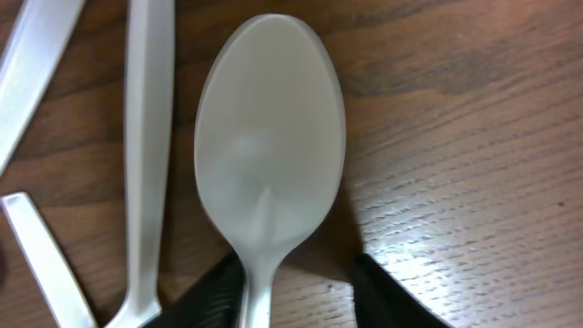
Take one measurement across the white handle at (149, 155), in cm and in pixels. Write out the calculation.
Actual size ≈ 1.2 cm
Opposite edges: (125, 155), (168, 156)
Size in pixels = sqrt((168 - 125)^2 + (156 - 155)^2) = 43 px
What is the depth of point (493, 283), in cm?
9.7
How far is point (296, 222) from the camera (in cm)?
8.7
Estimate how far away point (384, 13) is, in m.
0.07
